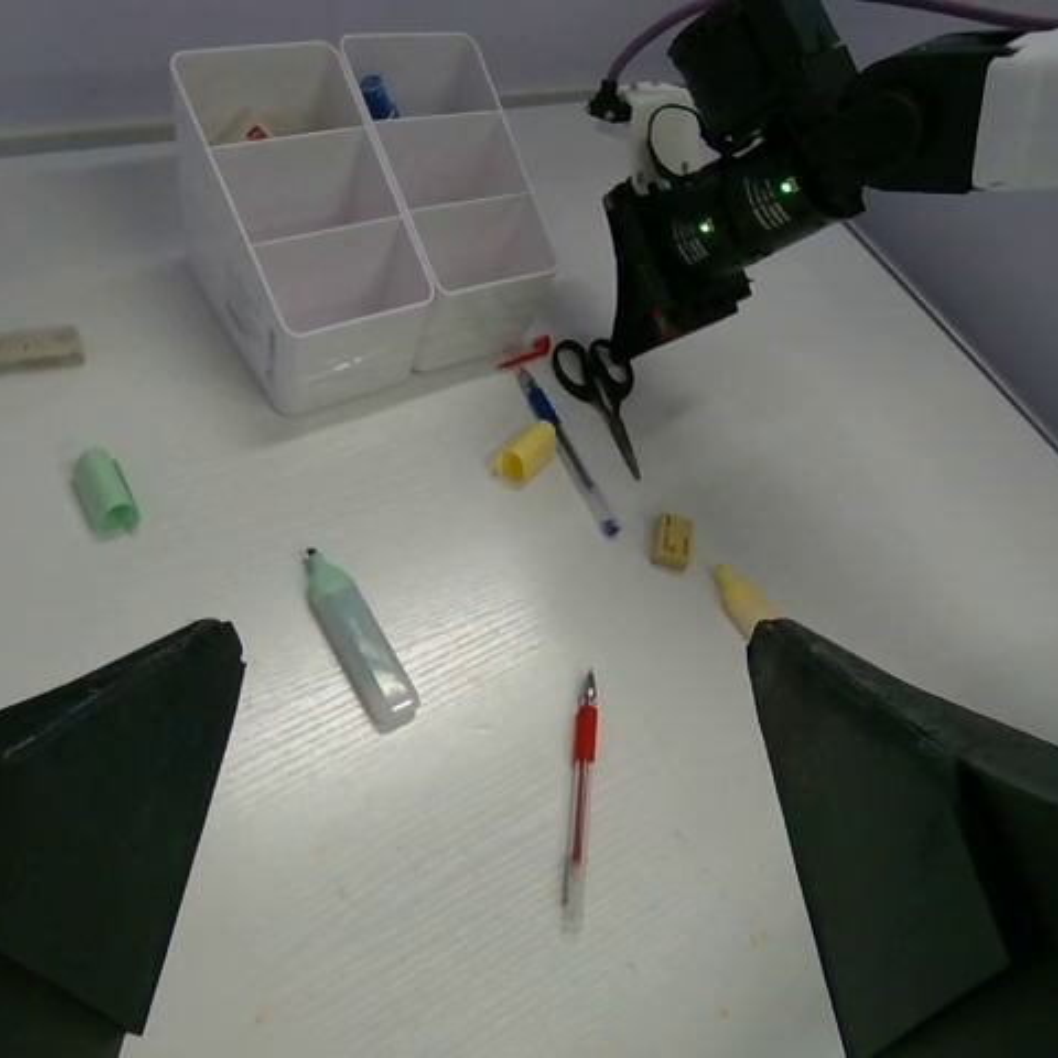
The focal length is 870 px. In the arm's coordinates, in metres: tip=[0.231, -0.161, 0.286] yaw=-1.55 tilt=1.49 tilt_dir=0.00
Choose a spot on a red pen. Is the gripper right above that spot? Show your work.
Red pen: pixel (587, 721)
Spot straight below the gripper: (333, 932)
Error right in the image ≈ 0.118 m
Error up in the image ≈ 0.108 m
Image right, in the arm's axes = (cos(yaw), sin(yaw)) = (cos(-1.55), sin(-1.55)) = (0.021, -1.000)
Image up, in the arm's axes = (-sin(yaw), cos(yaw)) = (1.000, 0.021)
Move = error right × image right + error up × image up = 0.118 × (0.021, -1.000) + 0.108 × (1.000, 0.021) = (0.110, -0.116) m
Goal = tip + move = (0.231, -0.161) + (0.110, -0.116) = (0.341, -0.277) m
Distance to move = √(0.110² + (-0.116)²) = 0.160 m
Lined up (within 0.02 m)? 0.160 ≥ 0.02, so no
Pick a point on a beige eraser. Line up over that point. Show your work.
Beige eraser: pixel (675, 530)
Spot straight below the gripper: (333, 932)
Error right in the image ≈ 0.180 m
Error up in the image ≈ 0.237 m
Image right, in the arm's axes = (cos(yaw), sin(yaw)) = (cos(-1.55), sin(-1.55)) = (0.021, -1.000)
Image up, in the arm's axes = (-sin(yaw), cos(yaw)) = (1.000, 0.021)
Move = error right × image right + error up × image up = 0.180 × (0.021, -1.000) + 0.237 × (1.000, 0.021) = (0.241, -0.175) m
Goal = tip + move = (0.231, -0.161) + (0.241, -0.175) = (0.472, -0.336) m
Distance to move = √(0.241² + (-0.175)²) = 0.298 m
Lined up to begin with (within 0.02 m)? 0.298 ≥ 0.02, so no
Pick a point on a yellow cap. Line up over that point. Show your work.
Yellow cap: pixel (527, 450)
Spot straight below the gripper: (333, 932)
Error right in the image ≈ 0.082 m
Error up in the image ≈ 0.271 m
Image right, in the arm's axes = (cos(yaw), sin(yaw)) = (cos(-1.55), sin(-1.55)) = (0.021, -1.000)
Image up, in the arm's axes = (-sin(yaw), cos(yaw)) = (1.000, 0.021)
Move = error right × image right + error up × image up = 0.082 × (0.021, -1.000) + 0.271 × (1.000, 0.021) = (0.273, -0.076) m
Goal = tip + move = (0.231, -0.161) + (0.273, -0.076) = (0.504, -0.237) m
Distance to move = √(0.273² + (-0.076)²) = 0.283 m
Lined up to begin with (within 0.02 m)? 0.283 ≥ 0.02, so no
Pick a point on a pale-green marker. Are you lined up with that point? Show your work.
Pale-green marker: pixel (347, 618)
Spot straight below the gripper: (333, 932)
Error right in the image ≈ -0.012 m
Error up in the image ≈ 0.147 m
Image right, in the arm's axes = (cos(yaw), sin(yaw)) = (cos(-1.55), sin(-1.55)) = (0.021, -1.000)
Image up, in the arm's axes = (-sin(yaw), cos(yaw)) = (1.000, 0.021)
Move = error right × image right + error up × image up = -0.012 × (0.021, -1.000) + 0.147 × (1.000, 0.021) = (0.147, 0.015) m
Goal = tip + move = (0.231, -0.161) + (0.147, 0.015) = (0.378, -0.146) m
Distance to move = √(0.147² + 0.015²) = 0.148 m
Lined up (within 0.02 m)? 0.148 ≥ 0.02, so no
